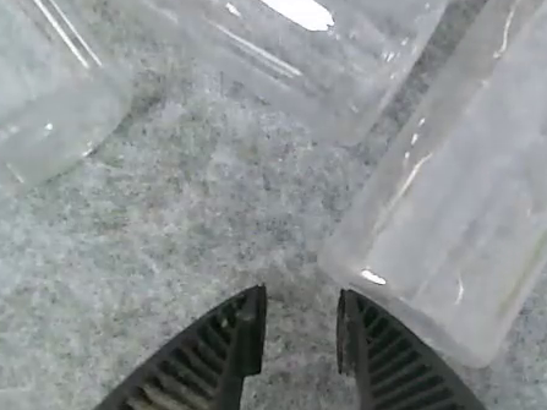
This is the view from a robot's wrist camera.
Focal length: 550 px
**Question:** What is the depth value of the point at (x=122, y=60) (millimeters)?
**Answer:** 141mm

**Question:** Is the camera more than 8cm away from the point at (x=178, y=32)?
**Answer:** yes

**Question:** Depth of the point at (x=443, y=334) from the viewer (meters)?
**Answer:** 0.137m

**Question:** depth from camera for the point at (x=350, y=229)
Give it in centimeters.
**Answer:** 13.9cm

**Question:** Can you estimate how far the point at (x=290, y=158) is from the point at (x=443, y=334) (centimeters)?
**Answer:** 6.0cm

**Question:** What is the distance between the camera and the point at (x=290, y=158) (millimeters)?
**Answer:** 140mm

